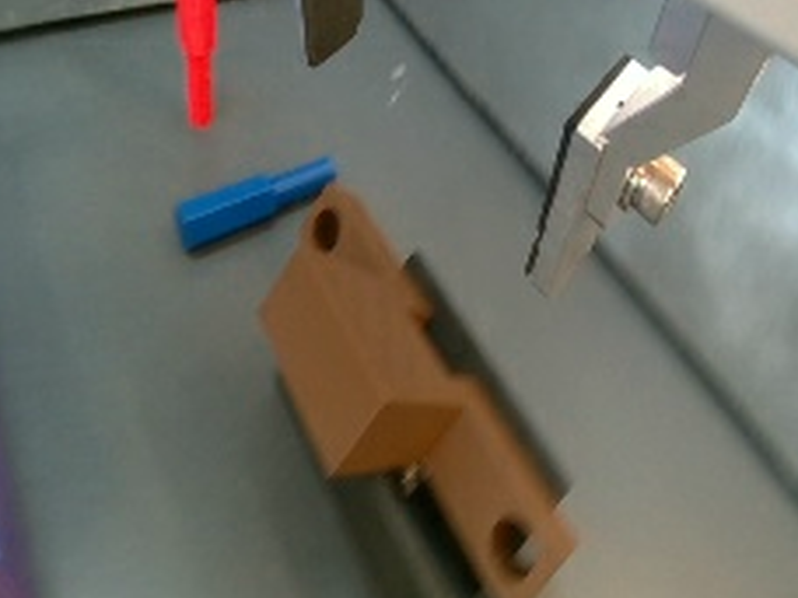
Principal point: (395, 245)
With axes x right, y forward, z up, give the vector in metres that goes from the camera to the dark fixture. (0.005, 0.203, -0.087)
